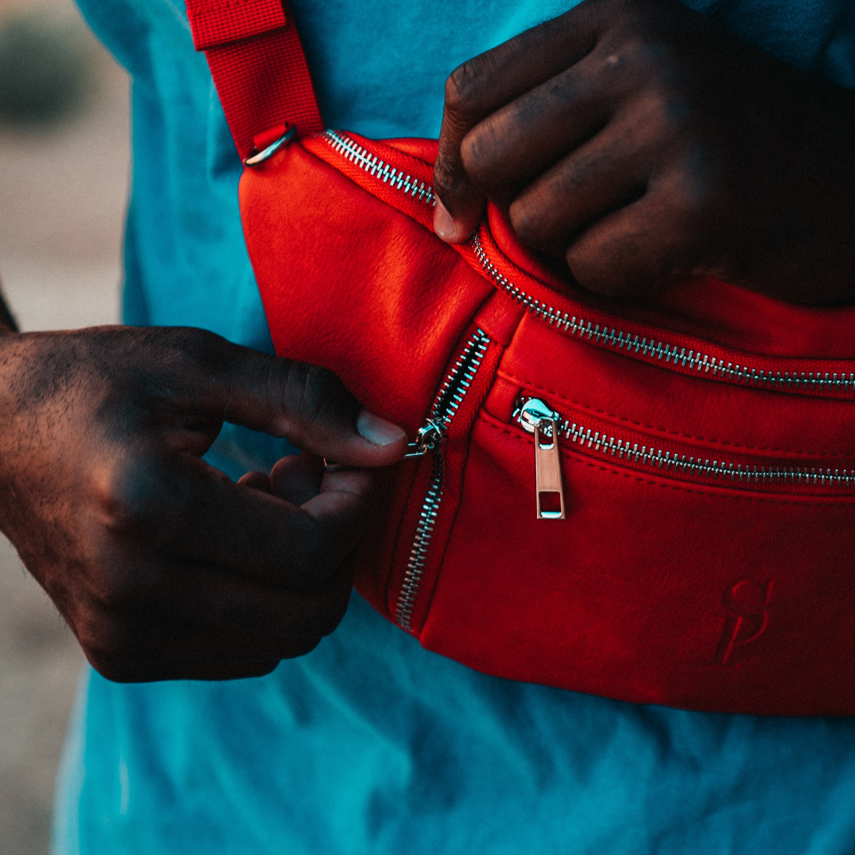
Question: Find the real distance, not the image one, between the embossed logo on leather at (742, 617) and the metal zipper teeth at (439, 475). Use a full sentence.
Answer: The actual distance between the embossed logo on leather at (742, 617) and the metal zipper teeth at (439, 475) is close to 10.3cm.

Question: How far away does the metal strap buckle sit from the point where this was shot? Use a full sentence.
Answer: As far as I can tell, the metal strap buckle is 34.5cm from the camera.

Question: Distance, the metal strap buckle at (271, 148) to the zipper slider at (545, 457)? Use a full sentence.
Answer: In the real scene, the metal strap buckle at (271, 148) and the zipper slider at (545, 457) are separated by 12.7cm, point to point.

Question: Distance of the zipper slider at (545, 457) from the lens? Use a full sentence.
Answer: From where the picture was taken, the zipper slider at (545, 457) is about 32.8cm away.

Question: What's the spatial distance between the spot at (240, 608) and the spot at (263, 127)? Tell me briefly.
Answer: Straight-line distance, the spot at (240, 608) to the spot at (263, 127): 14.9cm.

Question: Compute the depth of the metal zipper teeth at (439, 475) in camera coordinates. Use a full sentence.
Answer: The metal zipper teeth at (439, 475) lies at roughly 34.7cm from the camera.

